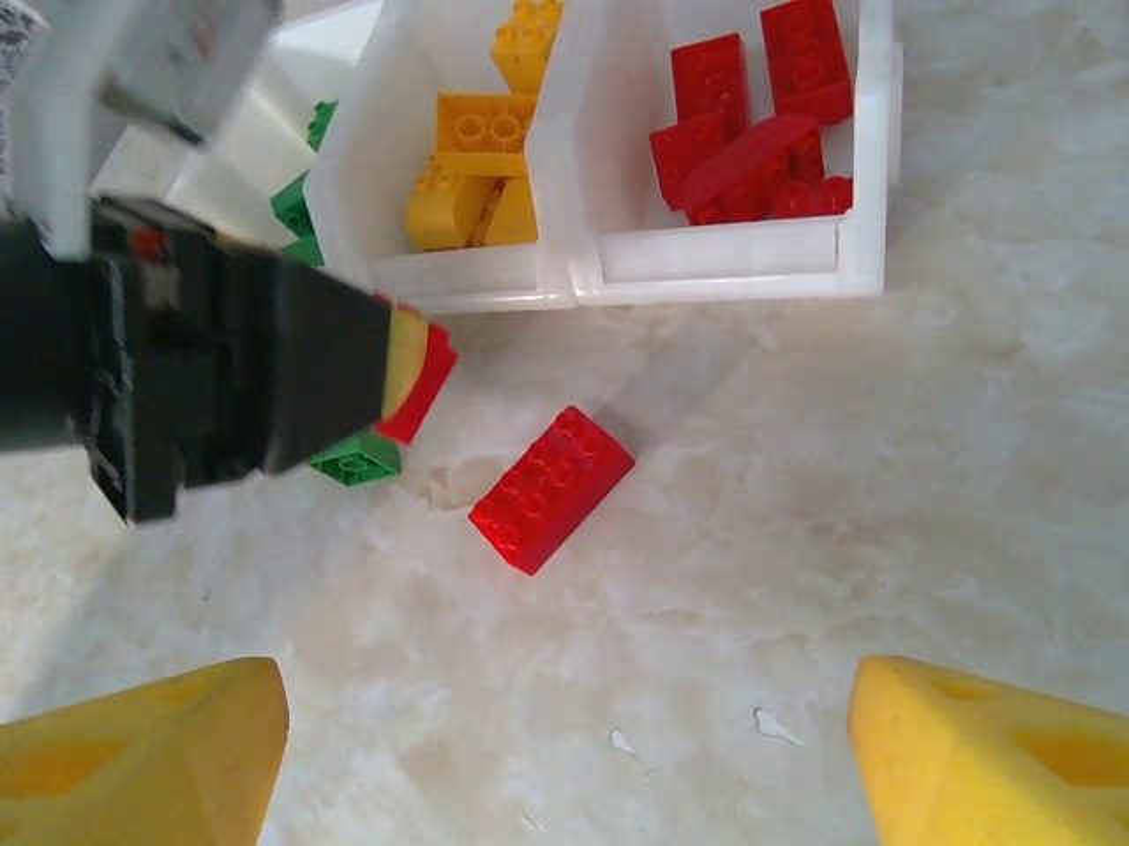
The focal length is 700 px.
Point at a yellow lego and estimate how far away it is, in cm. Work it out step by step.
Location: (480, 127)
Edge pixels: (482, 174), (487, 93)
Span in pixels = √((487 − 482)² + (174 − 93)²) = 81 px
Physical span ≈ 3.7 cm
Depth = focal length × physical span ÷ span in pixels = 700 × 3.7 ÷ 81 = 32.0 cm
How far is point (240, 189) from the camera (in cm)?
41.0
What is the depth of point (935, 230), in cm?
27.4
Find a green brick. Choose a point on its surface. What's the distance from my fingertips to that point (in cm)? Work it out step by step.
Where the fingertips would meet: pixel (569, 692), depth ≈ 9.3 cm
Green brick: pixel (362, 459), depth ≈ 32.2 cm
Ahead = object depth − fingertip depth = 32.2 − 9.3 = 22.9 cm
Right of the fingertips ≈ -9.5 cm
Down from the fingertips ≈ -2.2 cm
Total distance = √(ahead² + right² + down²) = √(22.9² + (-9.5)² + (-2.2)²) = 24.9 cm
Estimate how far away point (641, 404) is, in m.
0.296
